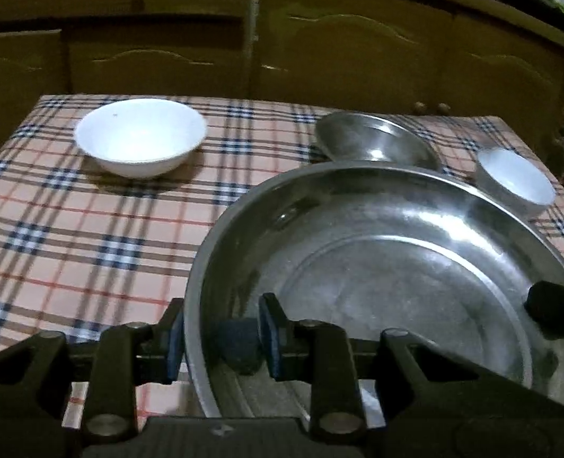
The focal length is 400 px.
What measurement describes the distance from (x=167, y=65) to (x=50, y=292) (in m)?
0.562

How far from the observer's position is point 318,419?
65mm

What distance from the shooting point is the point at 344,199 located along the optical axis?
22.9 cm

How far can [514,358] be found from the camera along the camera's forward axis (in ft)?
0.594

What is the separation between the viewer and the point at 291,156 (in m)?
0.510

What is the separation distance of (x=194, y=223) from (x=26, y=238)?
17.4 centimetres

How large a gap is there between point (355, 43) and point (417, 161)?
32.5 cm

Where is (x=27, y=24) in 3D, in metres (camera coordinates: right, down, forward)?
(-0.511, -0.426, 0.614)

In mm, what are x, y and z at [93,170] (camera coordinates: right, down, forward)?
(-222, -69, 428)

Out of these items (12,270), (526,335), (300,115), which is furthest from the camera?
(300,115)

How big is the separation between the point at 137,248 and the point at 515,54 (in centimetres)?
82.2

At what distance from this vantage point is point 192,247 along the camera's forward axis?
37.0cm

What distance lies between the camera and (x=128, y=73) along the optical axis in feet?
2.348

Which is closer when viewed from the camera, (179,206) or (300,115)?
(179,206)

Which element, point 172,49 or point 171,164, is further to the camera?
point 172,49

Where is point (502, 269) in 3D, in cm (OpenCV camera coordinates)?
(13.8, 2.5, 21.8)

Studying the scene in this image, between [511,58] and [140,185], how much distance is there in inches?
30.66

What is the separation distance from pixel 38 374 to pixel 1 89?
0.923 metres

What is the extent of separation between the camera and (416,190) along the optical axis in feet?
0.773

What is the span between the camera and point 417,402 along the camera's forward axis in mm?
68

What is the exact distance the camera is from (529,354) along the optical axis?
180mm

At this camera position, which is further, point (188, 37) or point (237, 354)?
point (188, 37)

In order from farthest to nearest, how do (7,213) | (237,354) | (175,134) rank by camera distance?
(175,134) > (7,213) > (237,354)
